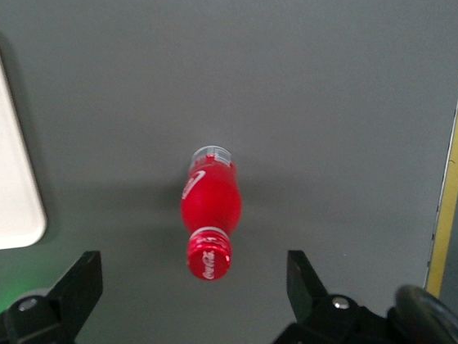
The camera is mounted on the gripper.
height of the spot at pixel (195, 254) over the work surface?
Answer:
Its height is 0.183 meters.
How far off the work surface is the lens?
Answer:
It's 0.350 meters up.
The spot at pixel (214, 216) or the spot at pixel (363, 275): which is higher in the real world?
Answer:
It's the spot at pixel (214, 216).
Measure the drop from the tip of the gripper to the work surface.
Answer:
The tips are 0.214 meters up.
